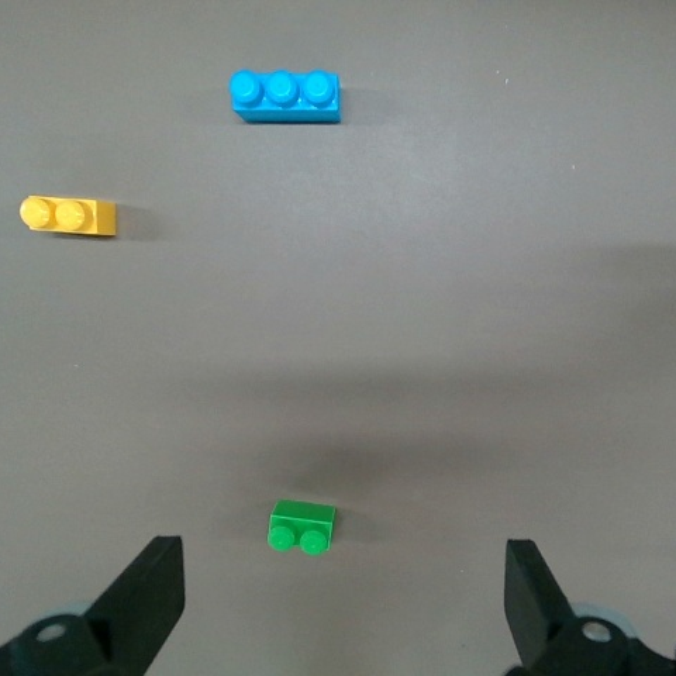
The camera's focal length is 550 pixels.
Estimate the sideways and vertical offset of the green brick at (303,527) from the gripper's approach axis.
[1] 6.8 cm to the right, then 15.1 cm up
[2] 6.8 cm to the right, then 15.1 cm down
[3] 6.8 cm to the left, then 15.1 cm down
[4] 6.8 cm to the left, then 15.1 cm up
3
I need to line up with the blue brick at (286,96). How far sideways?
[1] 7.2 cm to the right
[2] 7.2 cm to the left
2
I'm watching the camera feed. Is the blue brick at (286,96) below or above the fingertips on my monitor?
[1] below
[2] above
2
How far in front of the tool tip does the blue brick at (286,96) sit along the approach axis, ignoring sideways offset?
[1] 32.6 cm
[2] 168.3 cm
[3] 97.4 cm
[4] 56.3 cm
1
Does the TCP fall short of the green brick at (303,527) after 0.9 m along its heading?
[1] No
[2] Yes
1
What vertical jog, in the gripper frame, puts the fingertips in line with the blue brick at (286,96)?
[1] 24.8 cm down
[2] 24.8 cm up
2
